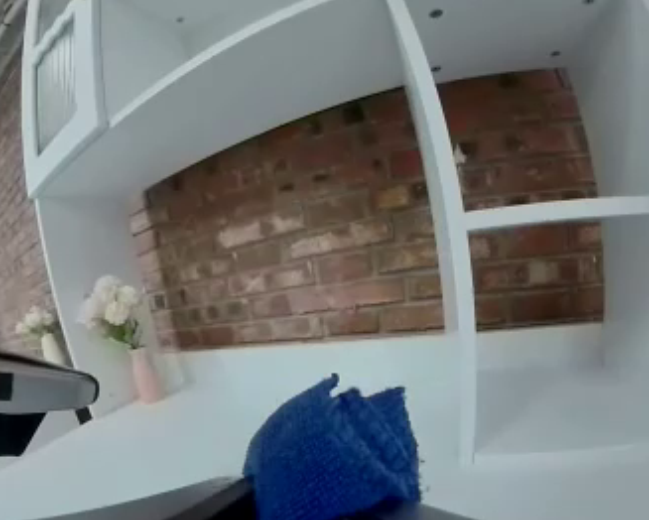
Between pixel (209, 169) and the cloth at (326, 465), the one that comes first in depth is the cloth at (326, 465).
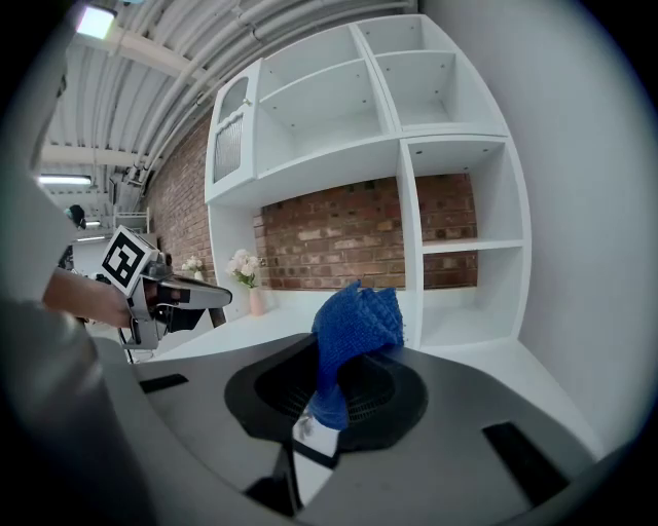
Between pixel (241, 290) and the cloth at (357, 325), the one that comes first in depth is the cloth at (357, 325).
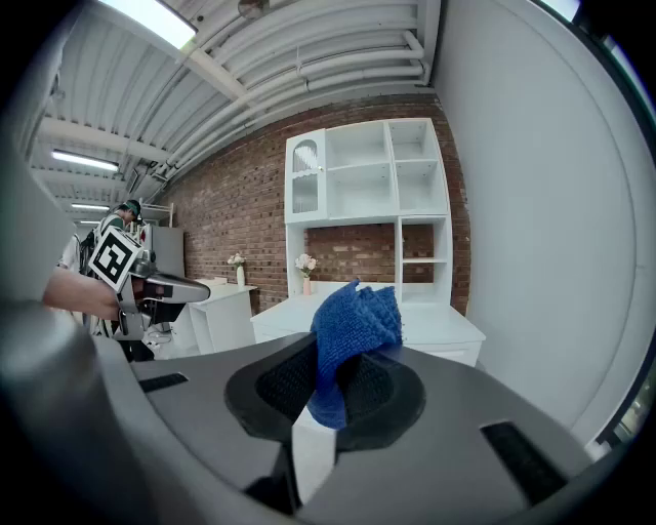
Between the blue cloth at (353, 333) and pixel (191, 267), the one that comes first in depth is the blue cloth at (353, 333).
